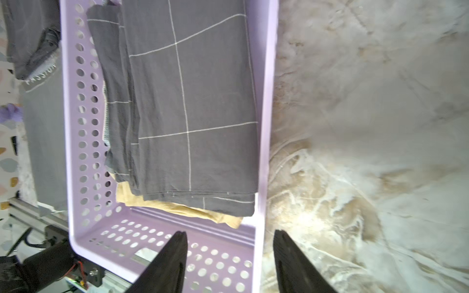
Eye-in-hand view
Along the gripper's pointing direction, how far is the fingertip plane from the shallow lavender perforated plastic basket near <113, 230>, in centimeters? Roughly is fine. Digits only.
10
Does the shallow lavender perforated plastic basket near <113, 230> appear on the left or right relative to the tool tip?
left
